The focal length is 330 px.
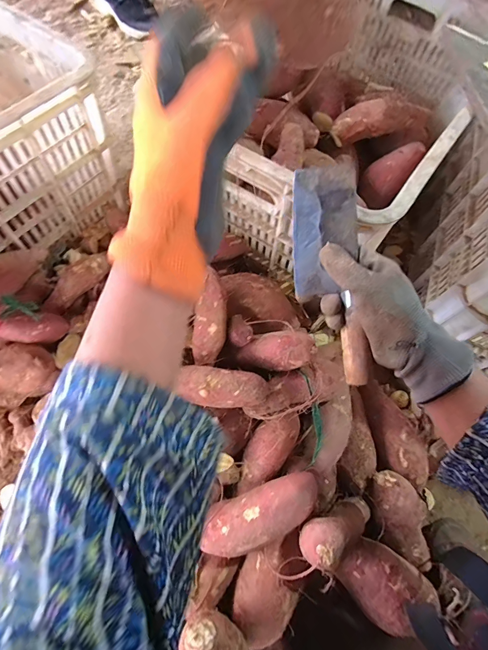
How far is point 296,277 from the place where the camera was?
1.142 feet

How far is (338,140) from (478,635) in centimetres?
70.9

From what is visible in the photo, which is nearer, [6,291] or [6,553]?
[6,553]

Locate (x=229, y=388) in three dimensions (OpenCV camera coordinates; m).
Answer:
(-0.017, 0.074, 0.386)

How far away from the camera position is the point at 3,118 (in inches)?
14.25

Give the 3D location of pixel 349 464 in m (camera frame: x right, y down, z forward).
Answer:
(0.149, 0.198, 0.467)

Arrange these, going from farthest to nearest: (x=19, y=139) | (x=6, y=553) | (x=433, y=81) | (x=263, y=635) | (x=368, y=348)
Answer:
(x=433, y=81) > (x=19, y=139) > (x=263, y=635) > (x=368, y=348) > (x=6, y=553)

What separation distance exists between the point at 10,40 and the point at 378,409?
760 mm

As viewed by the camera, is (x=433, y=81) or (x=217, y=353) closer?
(x=217, y=353)

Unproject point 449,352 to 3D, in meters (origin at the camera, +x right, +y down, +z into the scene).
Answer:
(0.169, 0.023, 0.272)

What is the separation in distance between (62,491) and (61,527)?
0.013m

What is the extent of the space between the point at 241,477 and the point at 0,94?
0.767 meters

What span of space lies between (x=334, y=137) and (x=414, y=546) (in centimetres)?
63.1

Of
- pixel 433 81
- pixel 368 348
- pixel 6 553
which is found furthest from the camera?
pixel 433 81

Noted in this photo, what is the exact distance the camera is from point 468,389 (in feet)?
0.886

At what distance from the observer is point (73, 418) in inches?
5.78

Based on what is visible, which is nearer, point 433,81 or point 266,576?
point 266,576

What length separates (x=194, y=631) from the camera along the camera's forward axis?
290mm

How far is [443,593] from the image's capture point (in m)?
0.419

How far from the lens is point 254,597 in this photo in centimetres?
36.1

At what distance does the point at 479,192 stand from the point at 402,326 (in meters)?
0.371

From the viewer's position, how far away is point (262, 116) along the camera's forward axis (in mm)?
523

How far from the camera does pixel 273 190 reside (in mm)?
391
